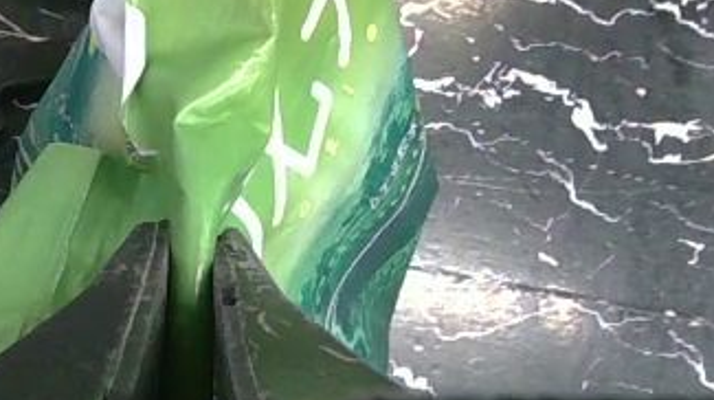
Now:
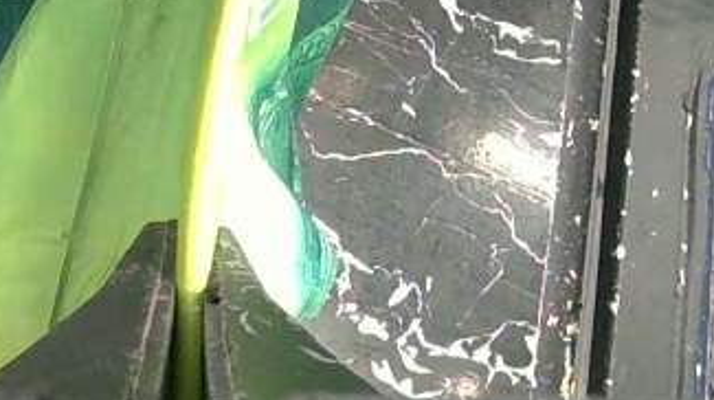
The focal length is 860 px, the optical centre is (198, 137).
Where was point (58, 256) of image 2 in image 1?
out of view
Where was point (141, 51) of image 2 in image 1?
out of view
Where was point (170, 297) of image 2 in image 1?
moved
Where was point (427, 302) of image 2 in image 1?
out of view
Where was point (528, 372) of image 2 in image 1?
out of view
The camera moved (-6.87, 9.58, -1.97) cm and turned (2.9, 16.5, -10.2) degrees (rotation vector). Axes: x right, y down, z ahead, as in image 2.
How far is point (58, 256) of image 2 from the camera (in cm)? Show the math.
Match in image 1: out of view, so can't triangulate
Depth ~ 16.2 cm
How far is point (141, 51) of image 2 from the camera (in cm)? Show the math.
Match in image 1: out of view, so can't triangulate
Depth ~ 16.7 cm
